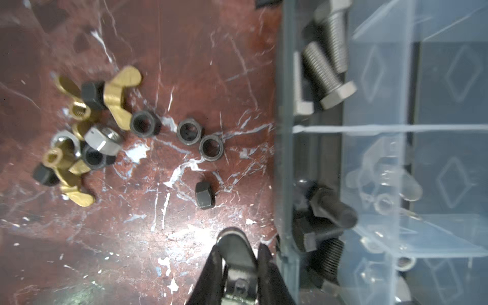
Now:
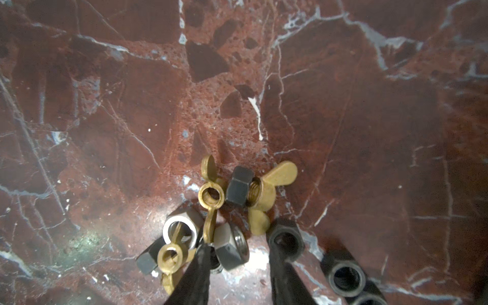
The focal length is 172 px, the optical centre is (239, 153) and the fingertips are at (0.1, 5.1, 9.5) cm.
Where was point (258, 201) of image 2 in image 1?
[107, 96]
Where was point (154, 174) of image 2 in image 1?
[38, 116]
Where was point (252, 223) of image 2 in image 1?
[118, 120]
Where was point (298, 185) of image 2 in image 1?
[147, 85]
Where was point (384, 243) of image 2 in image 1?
[215, 105]
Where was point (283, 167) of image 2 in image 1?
[125, 71]
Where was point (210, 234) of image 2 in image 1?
[81, 133]
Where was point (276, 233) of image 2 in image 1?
[133, 121]
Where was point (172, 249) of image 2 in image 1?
[54, 153]
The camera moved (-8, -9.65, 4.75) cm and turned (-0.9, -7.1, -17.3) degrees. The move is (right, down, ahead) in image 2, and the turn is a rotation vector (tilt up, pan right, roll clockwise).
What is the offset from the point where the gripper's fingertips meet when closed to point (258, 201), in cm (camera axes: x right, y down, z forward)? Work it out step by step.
Same point in image 1: (107, 96)
Lens distortion: small
With the camera's turn undone = (107, 96) rotated by (0.9, 7.1, 17.3) degrees = (158, 66)
Disparity in y = 66 - 201 = -135 px
Pixels from centre = 66 - 153 = -87 px
Depth = (focal length · move down - pixels from centre · move ahead) / disparity = (172 · (-9.65) - (-87) · 4.75) / (-135) = (-1659.8 - (-413.25)) / (-135) = -1246.55 / (-135) = 9.2 cm
Right of the camera = (x - centre x) · depth / focal length = (258 - 239) · 9.2 / 172 = 1.0 cm
Down from the camera = (y - centre y) · depth / focal length = (201 - 153) · 9.2 / 172 = 2.6 cm
Offset = (right, down, depth) - fingertips = (1.0, 2.6, 9.2) - (0.1, 5.1, 9.5) = (0.9, -2.5, -0.3) cm
Between the fingers? no
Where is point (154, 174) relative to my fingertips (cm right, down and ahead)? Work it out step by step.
Same point in image 1: (38, 116)
Lens distortion: small
With the camera's turn undone = (38, 116) rotated by (0.9, 7.1, 17.3) degrees = (98, 69)
Disparity in y = 69 - 174 = -105 px
Pixels from centre = 69 - 153 = -84 px
Depth = (focal length · move down - pixels from centre · move ahead) / disparity = (172 · (-9.65) - (-84) · 4.75) / (-105) = (-1659.8 - (-399)) / (-105) = -1260.8 / (-105) = 12.0 cm
Right of the camera = (x - centre x) · depth / focal length = (154 - 239) · 12.0 / 172 = -5.9 cm
Down from the camera = (y - centre y) · depth / focal length = (174 - 153) · 12.0 / 172 = 1.5 cm
Offset = (right, down, depth) - fingertips = (-5.9, 1.5, 12.0) - (0.1, 5.1, 9.5) = (-6.0, -3.6, 2.5) cm
Between the fingers? no
